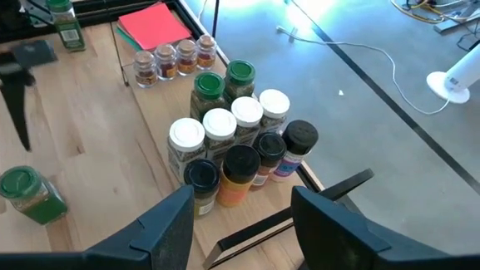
> From the camera's view, which side of the gripper is the taller green-lidded jar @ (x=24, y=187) not on, left or right?
right
> Counting sideways only, which of the green lid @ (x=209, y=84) or the taller green-lidded jar sits farther from the right side of the frame?
the taller green-lidded jar
> If each object's y is its pixel distance from the top edge of the image, which is nearer zero, the green lid or the taller green-lidded jar?
the green lid
> Which of the green lid or the taller green-lidded jar has the larger y coordinate if y increases downward in the image?
the taller green-lidded jar
